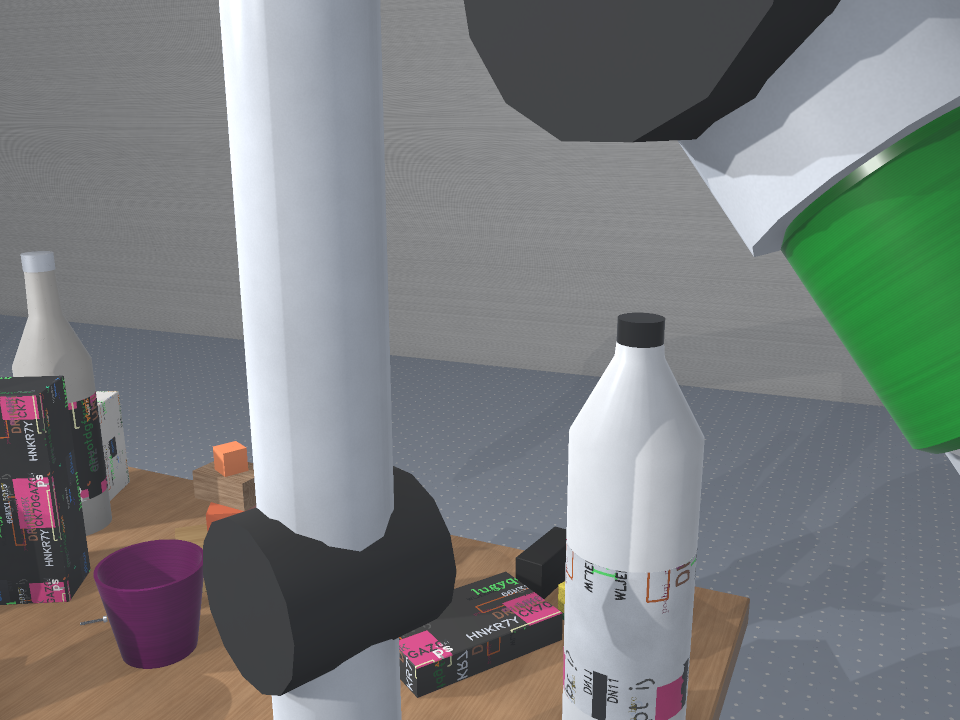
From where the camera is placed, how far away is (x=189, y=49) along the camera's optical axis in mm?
4211

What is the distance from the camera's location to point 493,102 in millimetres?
3735

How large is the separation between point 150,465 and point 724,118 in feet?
9.78

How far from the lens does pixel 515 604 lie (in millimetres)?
765

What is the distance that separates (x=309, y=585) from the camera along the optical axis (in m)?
0.43

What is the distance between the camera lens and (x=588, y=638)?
590mm

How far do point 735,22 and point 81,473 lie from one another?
2.997 ft

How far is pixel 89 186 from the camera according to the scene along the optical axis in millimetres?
4644

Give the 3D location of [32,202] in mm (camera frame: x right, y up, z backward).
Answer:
(-2435, 857, -4817)

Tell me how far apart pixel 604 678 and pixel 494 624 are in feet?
0.53

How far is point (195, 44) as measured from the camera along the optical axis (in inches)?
165.05

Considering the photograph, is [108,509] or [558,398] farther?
[558,398]

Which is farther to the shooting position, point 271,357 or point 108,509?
point 108,509

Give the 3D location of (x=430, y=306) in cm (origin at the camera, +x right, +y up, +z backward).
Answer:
(-22.9, 24.7, -409.0)

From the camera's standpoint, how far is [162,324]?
4.70m

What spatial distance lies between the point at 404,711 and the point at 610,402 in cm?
30.0
